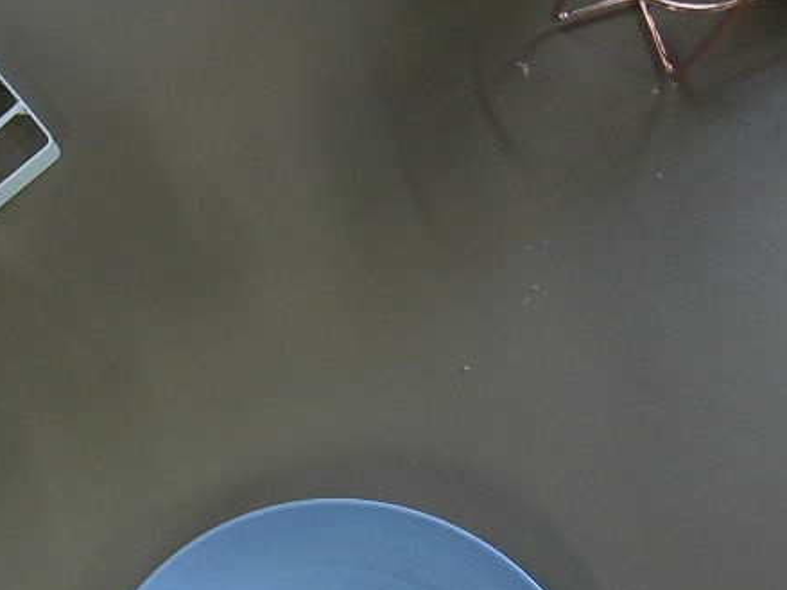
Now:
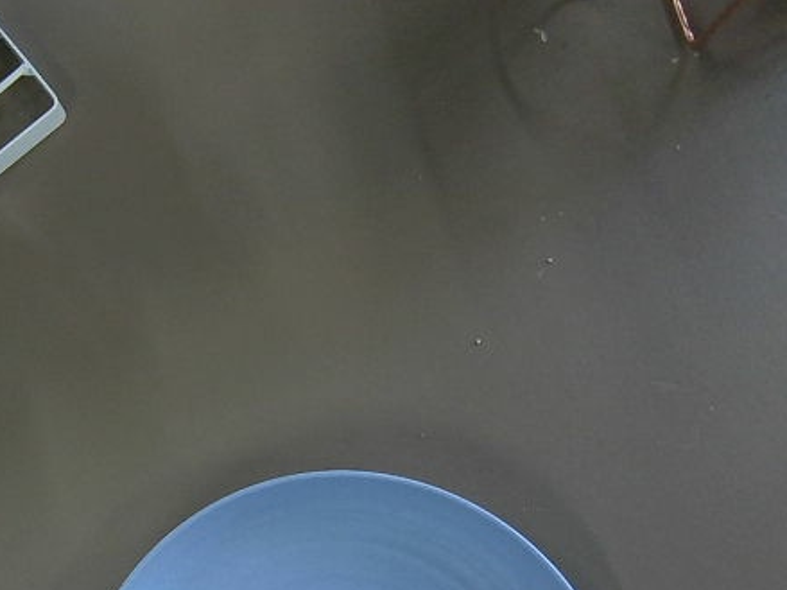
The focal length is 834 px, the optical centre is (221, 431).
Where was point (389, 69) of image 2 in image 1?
[376, 103]
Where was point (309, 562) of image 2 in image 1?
[303, 588]
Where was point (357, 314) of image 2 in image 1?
[347, 344]
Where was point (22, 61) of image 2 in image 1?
[16, 101]
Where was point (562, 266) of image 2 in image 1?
[547, 294]
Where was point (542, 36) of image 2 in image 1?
[524, 69]
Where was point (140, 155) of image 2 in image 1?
[133, 190]
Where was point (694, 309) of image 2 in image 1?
[678, 335]
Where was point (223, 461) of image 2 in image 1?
[217, 490]
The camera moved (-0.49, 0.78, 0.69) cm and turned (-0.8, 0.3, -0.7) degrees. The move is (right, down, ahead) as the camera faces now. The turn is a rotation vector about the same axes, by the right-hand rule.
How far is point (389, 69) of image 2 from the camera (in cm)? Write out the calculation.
In image 1: (376, 103)
Lens distortion: small
With the camera's turn undone = (376, 103) rotated by (0.8, -0.3, 0.7) degrees = (376, 92)
Parallax in y = 92 - 69 = 23 px
Pixels from centre = 92 - 431 = -339 px
Depth = (focal length · move down - pixels from centre · move ahead) / parallax = (834 · 0.78 - (-339) · 0.69) / 23 = (650.52 - (-233.91)) / 23 = 884.43 / 23 = 38.5 cm
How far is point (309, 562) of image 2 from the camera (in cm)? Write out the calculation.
In image 1: (303, 588)
Lens distortion: small
With the camera's turn undone = (303, 588) rotated by (0.8, -0.3, 0.7) degrees = (297, 577)
Parallax in y = 577 - 562 = 15 px
Pixels from centre = 577 - 431 = 146 px
Depth = (focal length · move down - pixels from centre · move ahead) / parallax = (834 · 0.78 - 146 · 0.69) / 15 = (650.52 - 100.74) / 15 = 549.78 / 15 = 36.7 cm
